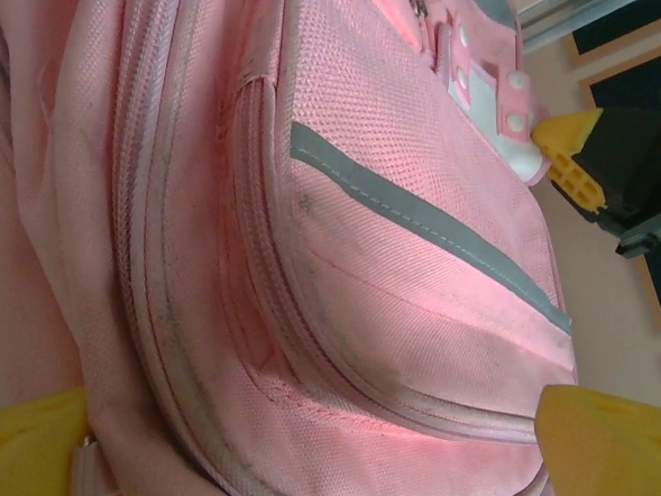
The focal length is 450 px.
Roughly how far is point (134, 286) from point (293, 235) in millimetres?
32

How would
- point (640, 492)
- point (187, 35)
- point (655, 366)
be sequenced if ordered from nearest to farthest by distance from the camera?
point (640, 492) → point (187, 35) → point (655, 366)

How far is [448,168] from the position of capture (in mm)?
166

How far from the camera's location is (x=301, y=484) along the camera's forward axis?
9.5 cm

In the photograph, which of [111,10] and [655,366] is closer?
[111,10]

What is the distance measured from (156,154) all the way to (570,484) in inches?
3.95

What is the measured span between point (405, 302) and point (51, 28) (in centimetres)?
10.8

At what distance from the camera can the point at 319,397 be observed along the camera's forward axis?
0.334ft

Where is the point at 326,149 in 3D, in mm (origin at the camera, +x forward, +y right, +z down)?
(107, -1, -24)

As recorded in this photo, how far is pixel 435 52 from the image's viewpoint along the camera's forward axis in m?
0.23

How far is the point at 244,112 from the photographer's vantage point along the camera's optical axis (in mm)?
94

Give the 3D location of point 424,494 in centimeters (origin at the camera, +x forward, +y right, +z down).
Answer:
(12.7, 2.7, 7.0)

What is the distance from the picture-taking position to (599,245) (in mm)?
562

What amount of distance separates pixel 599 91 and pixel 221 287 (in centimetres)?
63.5

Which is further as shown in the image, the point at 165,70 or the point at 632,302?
the point at 632,302

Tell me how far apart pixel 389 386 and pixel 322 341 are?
2.5cm

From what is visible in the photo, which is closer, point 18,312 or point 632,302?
point 18,312

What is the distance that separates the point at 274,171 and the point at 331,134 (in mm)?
25

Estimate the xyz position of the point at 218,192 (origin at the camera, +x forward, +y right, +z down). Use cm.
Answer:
(9.5, -2.4, -1.2)

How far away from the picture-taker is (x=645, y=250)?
286 millimetres

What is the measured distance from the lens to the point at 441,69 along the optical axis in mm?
228

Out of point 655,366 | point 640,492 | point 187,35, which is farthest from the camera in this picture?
point 655,366

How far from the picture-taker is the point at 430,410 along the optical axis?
11.9cm
